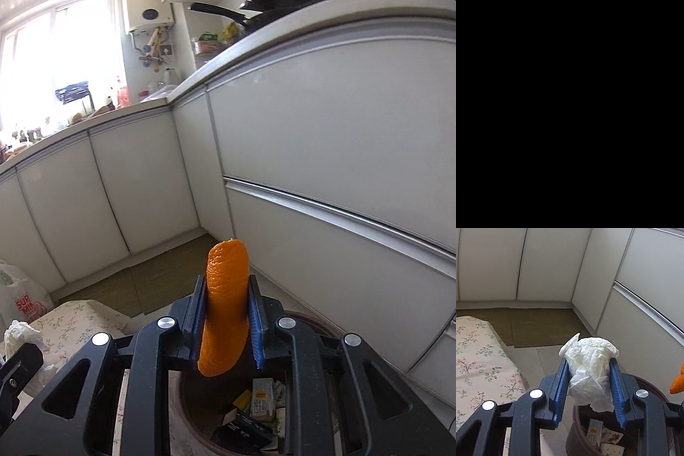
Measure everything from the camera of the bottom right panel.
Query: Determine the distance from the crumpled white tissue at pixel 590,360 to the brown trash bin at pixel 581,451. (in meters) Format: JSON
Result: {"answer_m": 0.309}
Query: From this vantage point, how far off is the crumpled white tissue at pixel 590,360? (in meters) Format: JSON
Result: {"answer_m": 0.109}
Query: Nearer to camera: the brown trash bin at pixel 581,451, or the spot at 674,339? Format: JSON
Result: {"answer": "brown trash bin at pixel 581,451"}
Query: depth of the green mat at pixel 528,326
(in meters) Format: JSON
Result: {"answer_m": 0.973}
